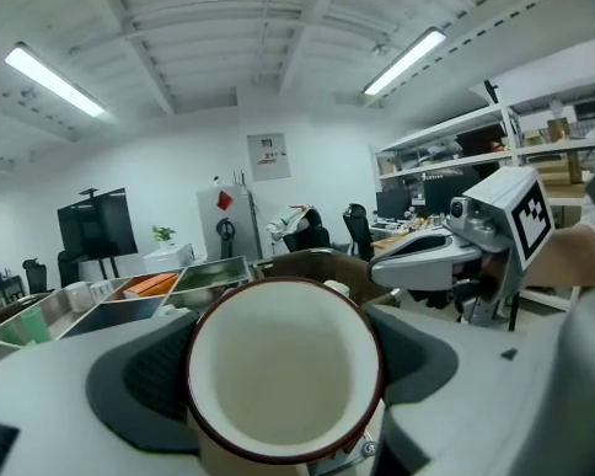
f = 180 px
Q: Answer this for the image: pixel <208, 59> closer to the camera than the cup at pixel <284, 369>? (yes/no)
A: No.
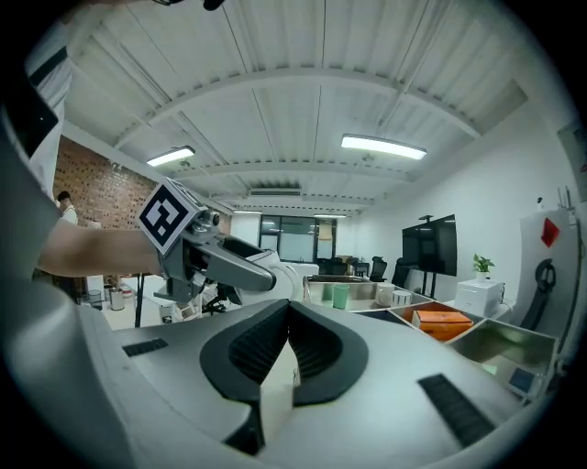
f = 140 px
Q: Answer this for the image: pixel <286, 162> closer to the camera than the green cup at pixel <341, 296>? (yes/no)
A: No.
